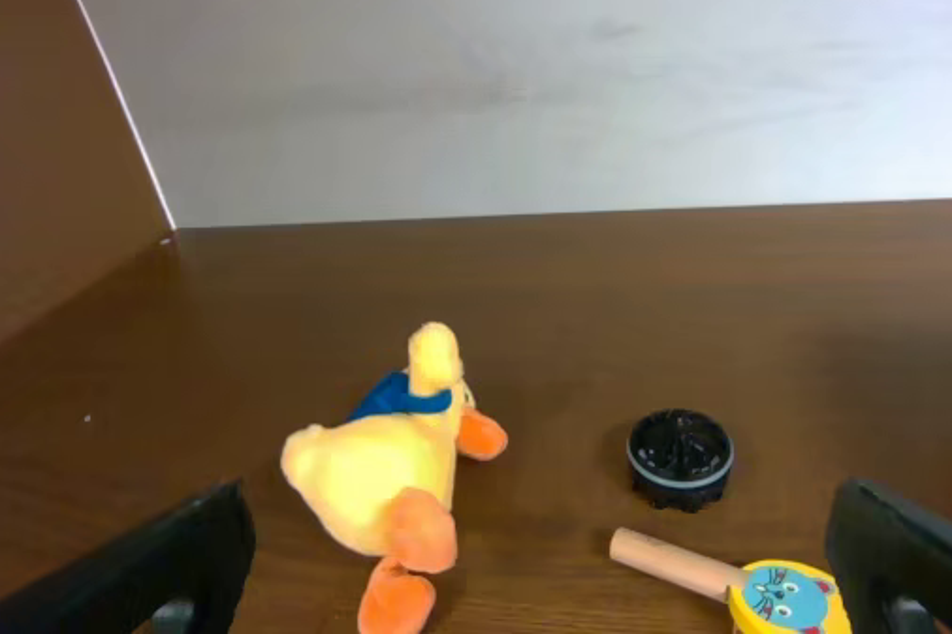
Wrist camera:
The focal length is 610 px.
Drag the brown side panel seen at (25, 164) horizontally toward the nearest side edge of the frame. Which of its sides is at the front, right or left?
[A] left
[B] right
-> A
Plotting raw top-origin pixel (x, y) centers on a standard y-up chart, which point sits nearer the chart's top, the yellow plush duck seen at (392, 475) or the wooden-handled yellow-and-blue rattle seen at (740, 584)?
[A] the wooden-handled yellow-and-blue rattle
[B] the yellow plush duck
-> A
If the black round cap seen at (680, 456) and the yellow plush duck seen at (392, 475) got mixed up and traded places, where would the black round cap seen at (680, 456) sit relative to the yellow plush duck seen at (392, 475) afterward, left or right?
[A] right
[B] left
-> B
If the picture were flipped upside down, would the black round cap seen at (680, 456) be above the wooden-handled yellow-and-blue rattle seen at (740, 584)?
[A] yes
[B] no
-> B
If arms enter from the left and right edges of the photo and the nearer arm always does the grasp, should the left arm take the wooden-handled yellow-and-blue rattle seen at (740, 584)?
[A] yes
[B] no
-> B
Is this statement false or true: the brown side panel seen at (25, 164) is not to the right of the wooden-handled yellow-and-blue rattle seen at (740, 584)?
[A] false
[B] true
-> B
